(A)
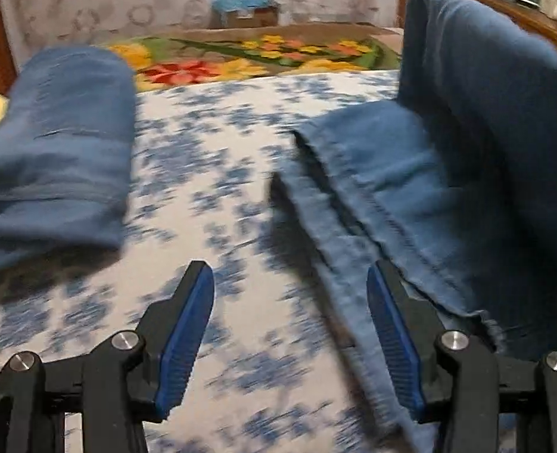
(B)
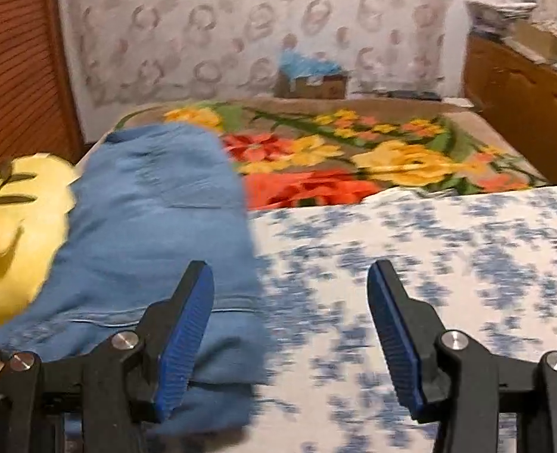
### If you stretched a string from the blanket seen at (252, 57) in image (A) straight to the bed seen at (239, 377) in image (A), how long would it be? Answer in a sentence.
I get 1.08 metres.

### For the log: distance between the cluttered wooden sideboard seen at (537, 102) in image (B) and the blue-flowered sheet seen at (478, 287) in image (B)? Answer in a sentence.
My estimate is 1.55 metres.

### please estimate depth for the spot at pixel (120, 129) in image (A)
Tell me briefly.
Roughly 0.27 metres.

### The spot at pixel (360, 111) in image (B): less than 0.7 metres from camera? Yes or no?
No.

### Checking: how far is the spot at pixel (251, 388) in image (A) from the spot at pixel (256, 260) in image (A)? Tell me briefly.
About 0.09 metres.

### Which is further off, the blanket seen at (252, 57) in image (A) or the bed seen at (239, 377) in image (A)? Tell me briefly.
The blanket, I'd say.

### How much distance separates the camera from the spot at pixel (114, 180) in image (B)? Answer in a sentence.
It's roughly 0.28 metres from the lens.

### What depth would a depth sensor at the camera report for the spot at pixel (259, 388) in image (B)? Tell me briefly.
0.25 metres from the camera.

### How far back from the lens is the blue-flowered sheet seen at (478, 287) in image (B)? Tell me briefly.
Around 0.31 metres.

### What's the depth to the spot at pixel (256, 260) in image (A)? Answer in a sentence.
It's 0.24 metres away.

